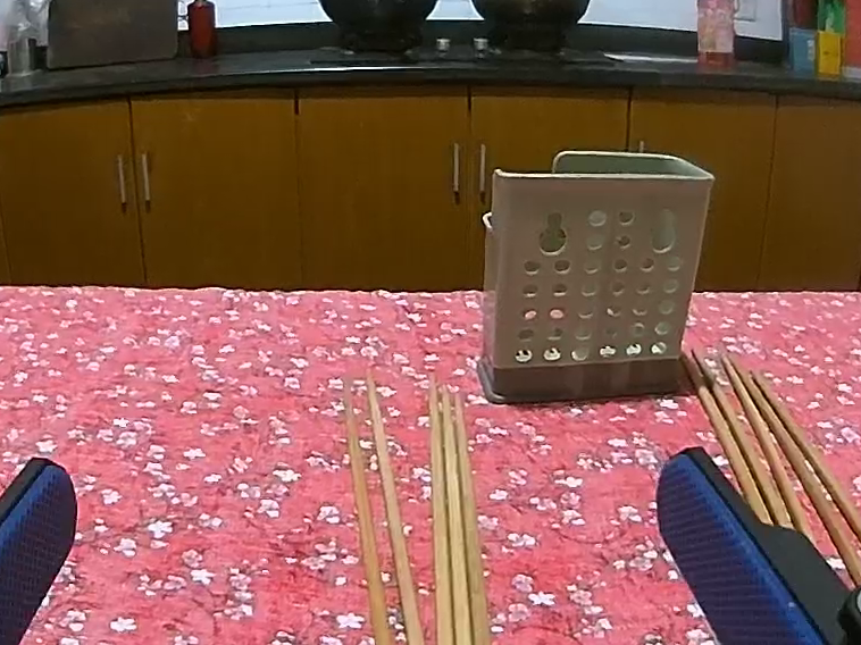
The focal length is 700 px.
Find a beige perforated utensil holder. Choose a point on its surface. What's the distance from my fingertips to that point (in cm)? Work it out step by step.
Where the fingertips would meet: pixel (366, 441), depth ≈ 13.1 cm
Beige perforated utensil holder: pixel (593, 245), depth ≈ 38.7 cm
Forward = object depth - fingertip depth = 38.7 - 13.1 = 25.6 cm
Right of the fingertips ≈ 12.9 cm
Down from the fingertips ≈ -4.2 cm
Distance = √(forward² + right² + down²) = √(25.6² + 12.9² + (-4.2)²) = 29.0 cm
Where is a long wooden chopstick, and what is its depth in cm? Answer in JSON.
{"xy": [353, 445], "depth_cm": 37.2}
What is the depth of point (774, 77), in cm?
149.3
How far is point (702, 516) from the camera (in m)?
0.096
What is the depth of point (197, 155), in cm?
152.4
